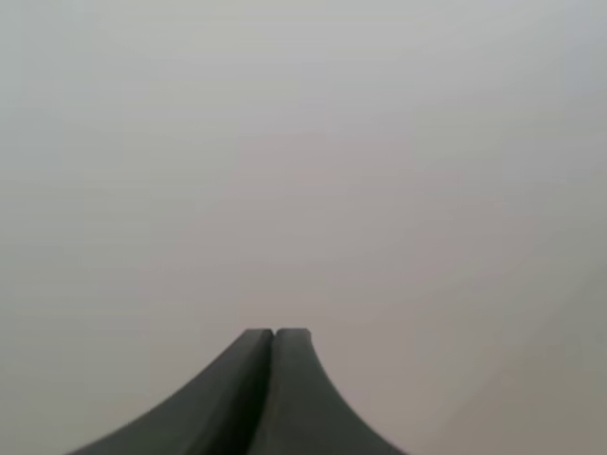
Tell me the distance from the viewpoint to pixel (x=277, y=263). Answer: 20.2 inches.
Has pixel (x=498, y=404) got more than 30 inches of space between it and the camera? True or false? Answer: False.
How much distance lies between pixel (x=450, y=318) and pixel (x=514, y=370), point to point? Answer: 3.2 inches.
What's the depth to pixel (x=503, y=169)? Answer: 19.1 inches.
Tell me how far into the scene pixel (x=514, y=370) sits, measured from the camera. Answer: 19.9 inches.
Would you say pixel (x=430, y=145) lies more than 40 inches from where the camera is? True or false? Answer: False.
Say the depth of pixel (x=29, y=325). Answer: 21.2 inches.
